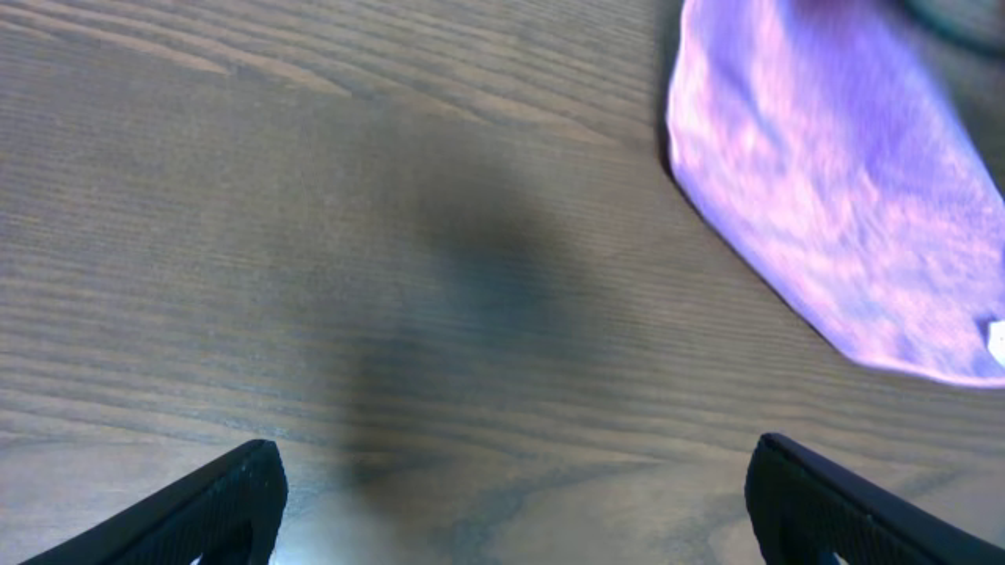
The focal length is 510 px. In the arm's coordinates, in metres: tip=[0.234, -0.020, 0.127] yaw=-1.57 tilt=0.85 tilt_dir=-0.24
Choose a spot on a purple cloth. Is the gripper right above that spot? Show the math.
Purple cloth: at (833, 174)
Going straight down, the gripper lands at: (415, 470)
Offset right in the picture ≈ 0.266 m
Offset up in the picture ≈ 0.192 m
Picture right, in the arm's axes = (cos(yaw), sin(yaw)) = (cos(-1.57), sin(-1.57)) = (0.001, -1.000)
Picture up, in the arm's axes = (-sin(yaw), cos(yaw)) = (1.000, 0.001)
Move = offset right × picture right + offset up × picture up = 0.266 × (0.001, -1.000) + 0.192 × (1.000, 0.001) = (0.192, -0.266) m
Goal = tip + move = (0.234, -0.020) + (0.192, -0.266) = (0.426, -0.286) m
Length of the move = √(0.192² + (-0.266)²) = 0.328 m
Lined up (within 0.02 m)? 0.328 ≥ 0.02, so no
